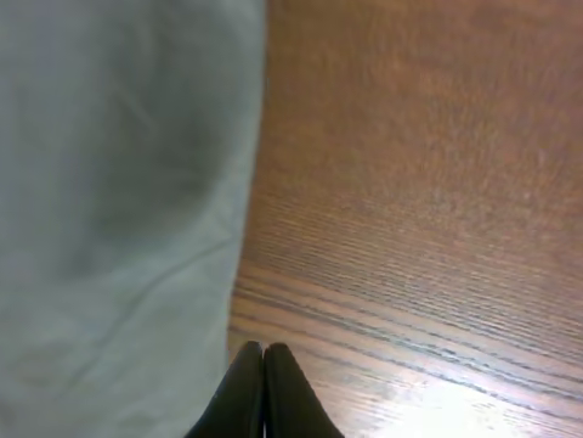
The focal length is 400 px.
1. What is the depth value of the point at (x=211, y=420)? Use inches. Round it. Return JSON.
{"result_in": 2}
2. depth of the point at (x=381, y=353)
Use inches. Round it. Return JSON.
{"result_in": 8}
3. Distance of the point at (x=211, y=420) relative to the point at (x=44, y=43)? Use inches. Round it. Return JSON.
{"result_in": 8}
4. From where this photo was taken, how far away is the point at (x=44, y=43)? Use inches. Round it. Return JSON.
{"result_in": 7}
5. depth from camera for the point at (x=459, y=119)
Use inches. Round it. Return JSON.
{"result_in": 7}
